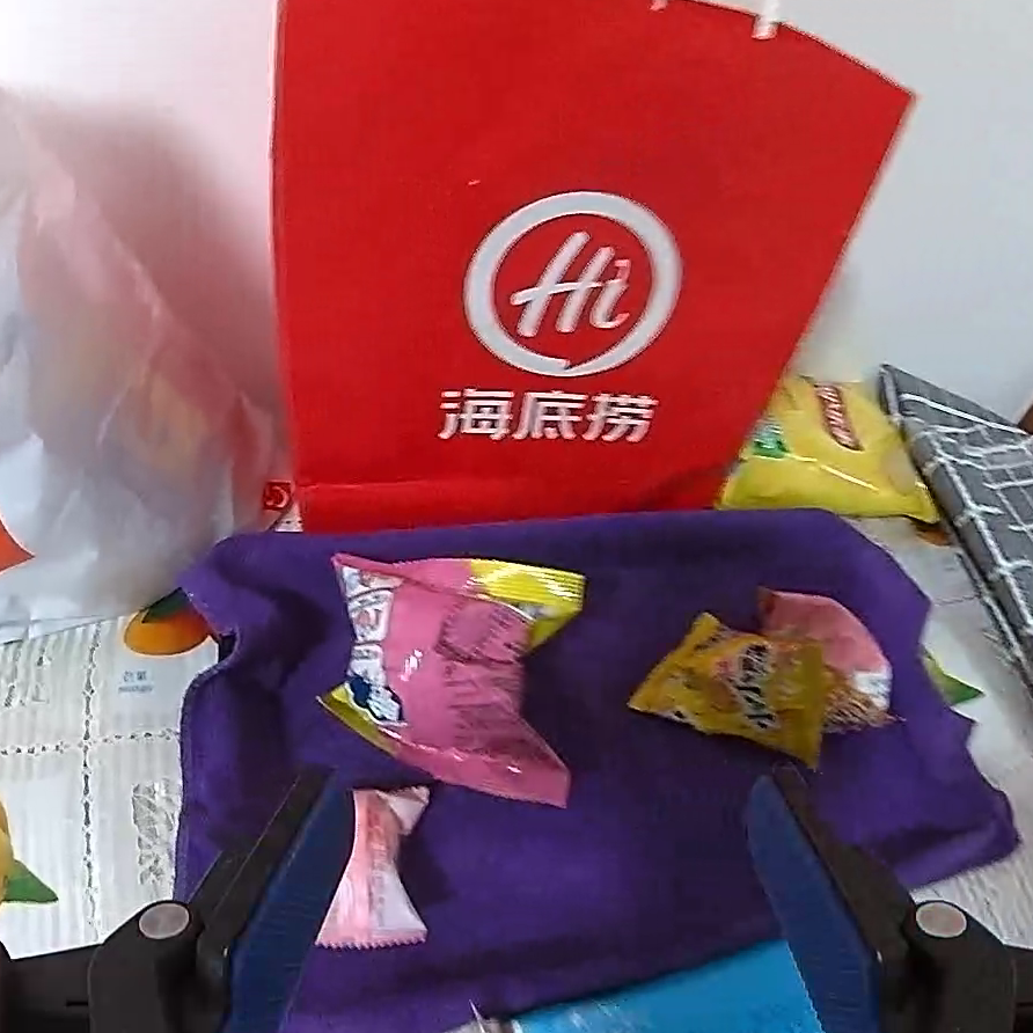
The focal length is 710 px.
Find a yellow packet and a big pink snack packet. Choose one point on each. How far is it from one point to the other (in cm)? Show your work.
Yellow packet: at (732, 689), depth ≈ 30.2 cm
Big pink snack packet: at (447, 683), depth ≈ 25.3 cm
Gap in the image plane ≈ 11.6 cm
Depth gap = 30.2 − 25.3 = 4.9 cm
Distance = √(gap in the image plane² + depth gap²) = √(11.6² + 4.9²) = 12.6 cm
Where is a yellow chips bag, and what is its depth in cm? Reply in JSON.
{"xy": [830, 452], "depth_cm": 41.9}
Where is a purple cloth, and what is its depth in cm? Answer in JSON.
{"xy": [622, 869], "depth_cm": 27.6}
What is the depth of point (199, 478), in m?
0.286
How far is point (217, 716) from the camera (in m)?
0.246
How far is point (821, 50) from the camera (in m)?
0.181
